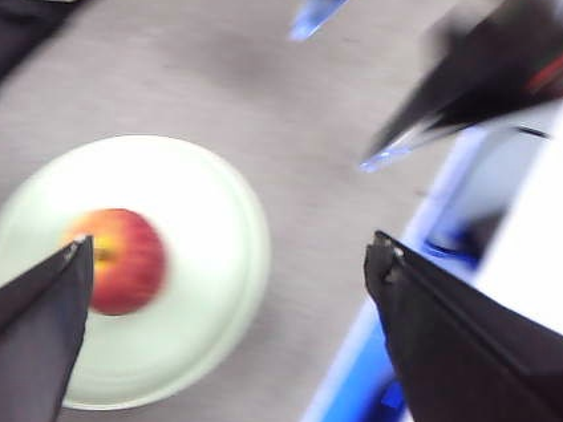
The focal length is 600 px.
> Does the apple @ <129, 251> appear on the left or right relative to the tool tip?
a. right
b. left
b.
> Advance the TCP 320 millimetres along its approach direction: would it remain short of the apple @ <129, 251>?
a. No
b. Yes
a.
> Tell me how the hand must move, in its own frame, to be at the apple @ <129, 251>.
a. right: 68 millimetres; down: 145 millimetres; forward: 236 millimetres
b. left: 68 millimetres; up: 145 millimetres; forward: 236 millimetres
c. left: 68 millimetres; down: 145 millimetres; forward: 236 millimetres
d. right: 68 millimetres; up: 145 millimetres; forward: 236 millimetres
c.
